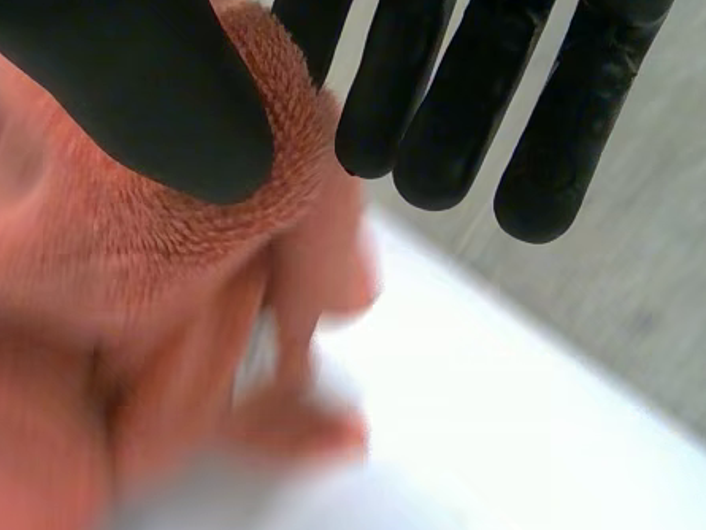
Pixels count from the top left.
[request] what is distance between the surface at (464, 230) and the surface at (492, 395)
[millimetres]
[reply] I'd say 256 mm.
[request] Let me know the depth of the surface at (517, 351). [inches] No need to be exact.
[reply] I'd estimate 25 in.
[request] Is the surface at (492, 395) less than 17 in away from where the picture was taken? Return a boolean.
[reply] False
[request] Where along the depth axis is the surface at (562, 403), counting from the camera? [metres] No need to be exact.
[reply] It's about 0.58 m away.
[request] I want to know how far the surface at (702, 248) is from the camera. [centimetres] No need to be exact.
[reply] Looks like 60 cm.
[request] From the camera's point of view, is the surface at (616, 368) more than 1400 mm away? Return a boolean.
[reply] False
